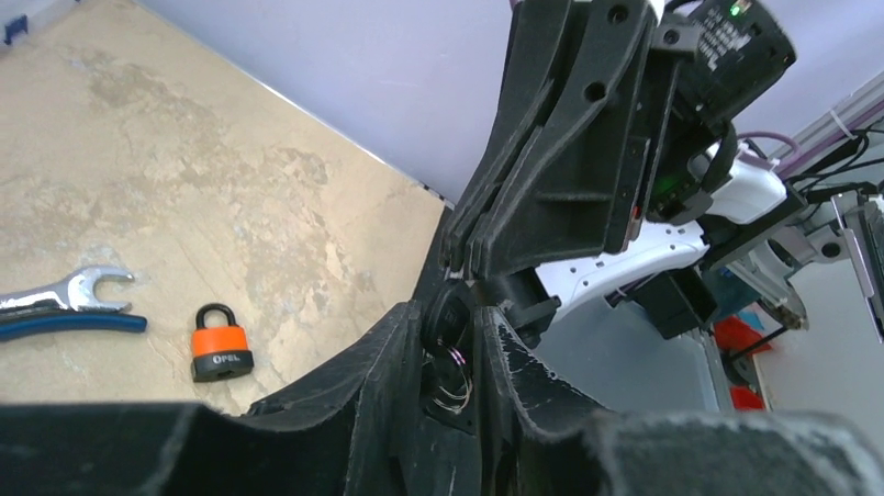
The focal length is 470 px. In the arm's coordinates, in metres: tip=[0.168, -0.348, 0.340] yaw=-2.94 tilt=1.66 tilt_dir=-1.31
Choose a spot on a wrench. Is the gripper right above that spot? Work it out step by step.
Wrench: pixel (66, 295)
Going straight down, the gripper lands at: (447, 313)
Gap right in the image ≈ -0.178 m
Gap up in the image ≈ 0.147 m
Image right, in the arm's axes = (cos(yaw), sin(yaw)) = (cos(-2.94), sin(-2.94)) = (-0.980, -0.200)
Image up, in the arm's axes = (-sin(yaw), cos(yaw)) = (0.200, -0.980)
Move = gap right × image right + gap up × image up = -0.178 × (-0.980, -0.200) + 0.147 × (0.200, -0.980) = (0.204, -0.108) m
New position = tip + move = (0.168, -0.348) + (0.204, -0.108) = (0.372, -0.456) m
Length of the move = √(0.204² + (-0.108)²) = 0.231 m
Lined up (within 0.02 m)? 0.231 ≥ 0.02, so no
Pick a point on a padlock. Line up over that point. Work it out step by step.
Padlock: pixel (221, 352)
Going straight down, the gripper lands at: (447, 313)
Gap right in the image ≈ -0.057 m
Gap up in the image ≈ 0.132 m, after correcting for the viewing angle (in raw pixels, the point is below the landing spot)
Image right, in the arm's axes = (cos(yaw), sin(yaw)) = (cos(-2.94), sin(-2.94)) = (-0.980, -0.200)
Image up, in the arm's axes = (-sin(yaw), cos(yaw)) = (0.200, -0.980)
Move = gap right × image right + gap up × image up = -0.057 × (-0.980, -0.200) + 0.132 × (0.200, -0.980) = (0.082, -0.118) m
New position = tip + move = (0.168, -0.348) + (0.082, -0.118) = (0.250, -0.466) m
Length of the move = √(0.082² + (-0.118)²) = 0.144 m
Lined up already (within 0.02 m)? 0.144 ≥ 0.02, so no
